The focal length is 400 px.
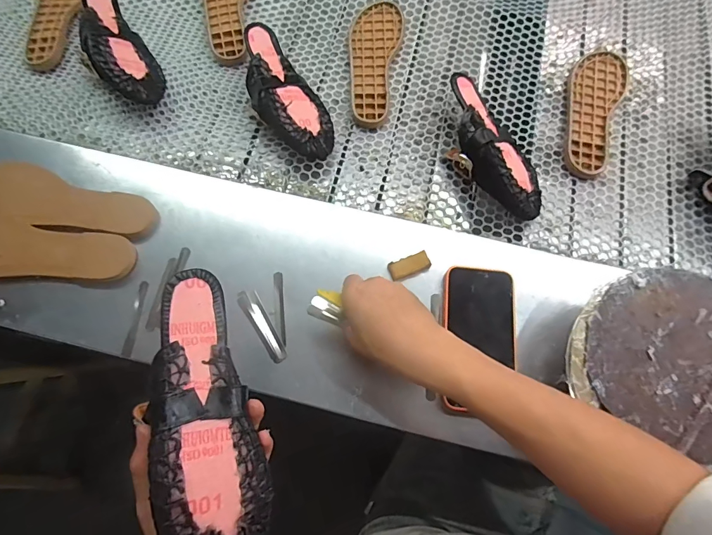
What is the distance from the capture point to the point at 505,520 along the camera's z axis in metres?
0.510

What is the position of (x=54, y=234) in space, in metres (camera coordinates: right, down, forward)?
(-0.362, -0.040, 0.476)

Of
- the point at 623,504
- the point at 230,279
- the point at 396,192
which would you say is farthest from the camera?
the point at 396,192

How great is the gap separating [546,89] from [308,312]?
49.1 centimetres

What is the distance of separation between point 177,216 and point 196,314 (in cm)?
22.7

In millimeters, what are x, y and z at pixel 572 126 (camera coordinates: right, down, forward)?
(314, -205, 576)

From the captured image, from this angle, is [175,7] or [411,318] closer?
[411,318]

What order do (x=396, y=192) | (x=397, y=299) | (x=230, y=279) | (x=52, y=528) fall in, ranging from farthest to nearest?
(x=52, y=528), (x=396, y=192), (x=230, y=279), (x=397, y=299)

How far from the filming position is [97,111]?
565 millimetres

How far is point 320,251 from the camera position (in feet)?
1.601

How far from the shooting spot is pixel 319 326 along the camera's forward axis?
18.02 inches

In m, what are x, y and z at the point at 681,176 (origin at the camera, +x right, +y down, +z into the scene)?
(0.454, -0.127, 0.554)

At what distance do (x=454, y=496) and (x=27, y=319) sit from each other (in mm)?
560

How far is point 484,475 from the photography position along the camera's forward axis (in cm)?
53.0

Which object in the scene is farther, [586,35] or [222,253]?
[586,35]

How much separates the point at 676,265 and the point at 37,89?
0.921m

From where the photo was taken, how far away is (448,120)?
57.2cm

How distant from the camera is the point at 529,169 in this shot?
528 mm

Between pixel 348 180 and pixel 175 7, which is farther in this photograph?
pixel 175 7

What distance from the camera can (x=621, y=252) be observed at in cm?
52.3

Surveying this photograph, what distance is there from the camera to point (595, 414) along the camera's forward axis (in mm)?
292

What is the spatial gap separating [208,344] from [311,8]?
574 mm

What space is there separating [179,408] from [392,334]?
0.176 meters
